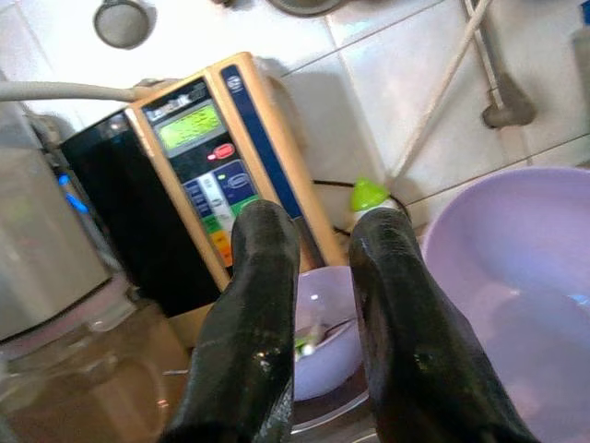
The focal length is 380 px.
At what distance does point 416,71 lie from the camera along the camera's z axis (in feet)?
1.617

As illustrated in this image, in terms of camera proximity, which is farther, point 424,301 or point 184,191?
point 184,191

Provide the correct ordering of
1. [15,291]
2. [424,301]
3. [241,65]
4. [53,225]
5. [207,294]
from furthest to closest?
[207,294]
[241,65]
[53,225]
[15,291]
[424,301]

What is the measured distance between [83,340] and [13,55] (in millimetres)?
456

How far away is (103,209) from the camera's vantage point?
39.2 cm

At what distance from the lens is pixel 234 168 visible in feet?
1.216

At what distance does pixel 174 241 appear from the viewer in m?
0.393

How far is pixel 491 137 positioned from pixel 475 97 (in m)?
0.059

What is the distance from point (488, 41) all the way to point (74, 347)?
21.50 inches

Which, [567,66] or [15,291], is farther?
[567,66]

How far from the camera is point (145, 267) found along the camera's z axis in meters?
0.404

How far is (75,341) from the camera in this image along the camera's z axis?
0.284 meters

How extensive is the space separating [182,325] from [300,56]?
1.219ft

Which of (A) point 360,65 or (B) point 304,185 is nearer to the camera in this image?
(B) point 304,185

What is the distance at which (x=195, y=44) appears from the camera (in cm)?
49.9

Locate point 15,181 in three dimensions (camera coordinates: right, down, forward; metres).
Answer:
(-0.220, -0.031, 0.288)

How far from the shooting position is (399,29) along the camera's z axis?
19.03 inches

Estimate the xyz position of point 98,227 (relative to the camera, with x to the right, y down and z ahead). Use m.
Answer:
(-0.215, 0.007, 0.399)

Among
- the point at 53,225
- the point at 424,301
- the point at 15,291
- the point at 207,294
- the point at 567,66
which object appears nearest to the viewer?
the point at 424,301

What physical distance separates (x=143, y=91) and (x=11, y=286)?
0.217m

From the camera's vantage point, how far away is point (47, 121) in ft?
1.729

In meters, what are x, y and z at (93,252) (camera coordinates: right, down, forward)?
(-0.185, 0.028, 0.336)

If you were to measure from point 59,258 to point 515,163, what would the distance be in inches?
21.64
